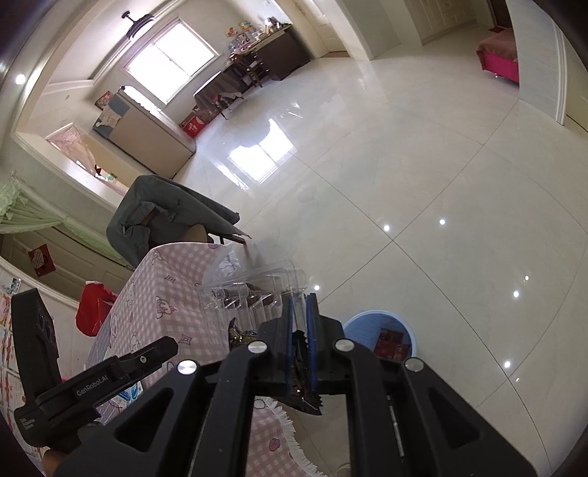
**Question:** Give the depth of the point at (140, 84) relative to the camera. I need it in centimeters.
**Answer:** The point at (140, 84) has a depth from the camera of 268.4 cm.

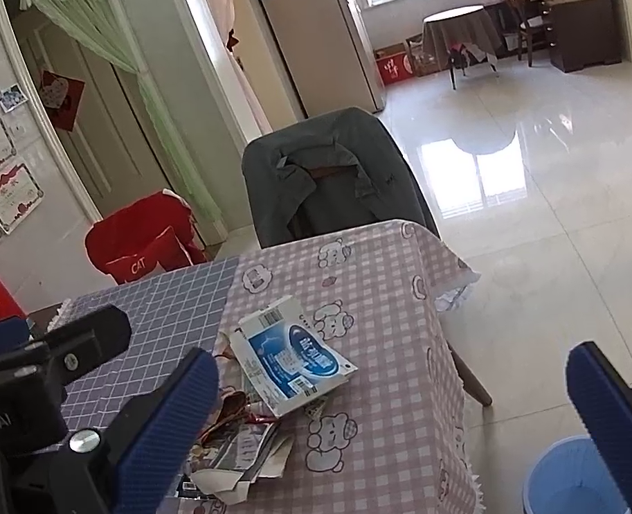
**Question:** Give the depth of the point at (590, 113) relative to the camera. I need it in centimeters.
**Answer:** The point at (590, 113) has a depth from the camera of 231.1 cm.

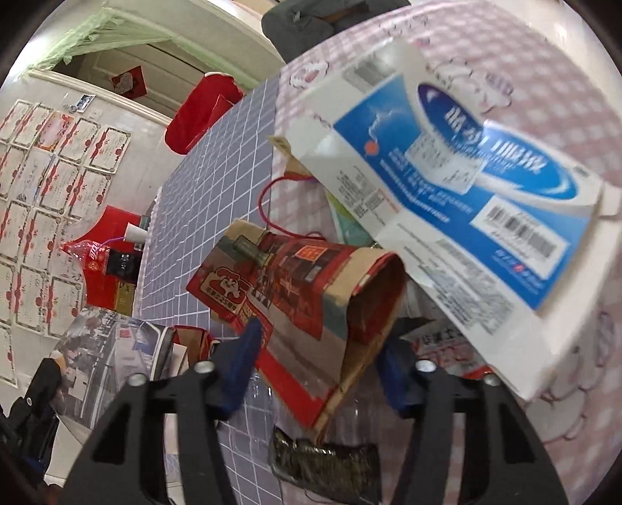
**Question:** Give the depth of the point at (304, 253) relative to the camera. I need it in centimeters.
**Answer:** The point at (304, 253) has a depth from the camera of 13.2 cm.

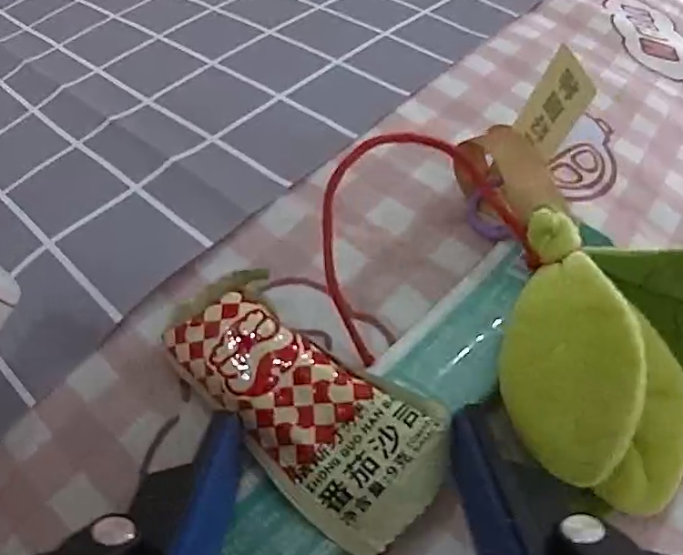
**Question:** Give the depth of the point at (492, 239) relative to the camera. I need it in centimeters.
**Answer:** The point at (492, 239) has a depth from the camera of 16.7 cm.

